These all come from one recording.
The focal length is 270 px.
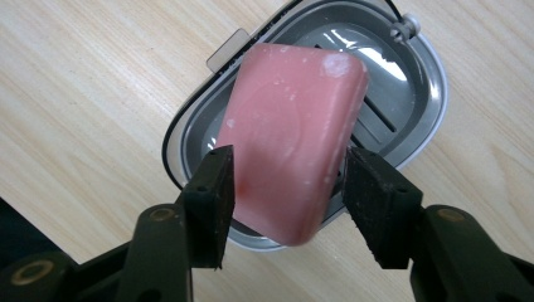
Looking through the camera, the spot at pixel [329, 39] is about 14 cm away.
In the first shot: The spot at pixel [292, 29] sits 14 cm from the camera.
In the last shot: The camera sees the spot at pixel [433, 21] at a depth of 16 cm.
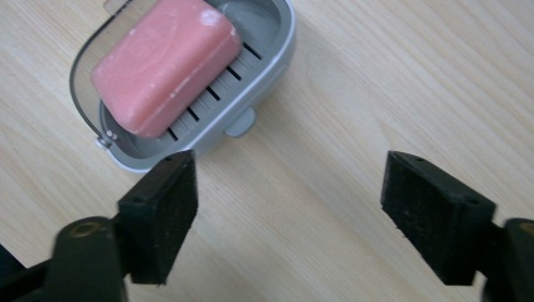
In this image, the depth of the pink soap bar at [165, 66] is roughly 14 cm.
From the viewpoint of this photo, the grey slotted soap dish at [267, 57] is 15 cm away.
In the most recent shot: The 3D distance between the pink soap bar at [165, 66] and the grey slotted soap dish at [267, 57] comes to 5 cm.
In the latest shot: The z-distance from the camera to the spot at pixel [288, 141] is 20 cm.
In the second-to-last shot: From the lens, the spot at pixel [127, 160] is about 19 cm away.
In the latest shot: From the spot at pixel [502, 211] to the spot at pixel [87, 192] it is 30 cm.
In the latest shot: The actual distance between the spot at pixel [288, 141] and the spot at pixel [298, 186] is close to 3 cm.
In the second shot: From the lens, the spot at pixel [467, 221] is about 7 cm away.
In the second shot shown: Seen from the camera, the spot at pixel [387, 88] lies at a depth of 20 cm.
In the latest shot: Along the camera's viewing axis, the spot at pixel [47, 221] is 20 cm out.
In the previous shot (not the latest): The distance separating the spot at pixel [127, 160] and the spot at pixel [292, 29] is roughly 14 cm.
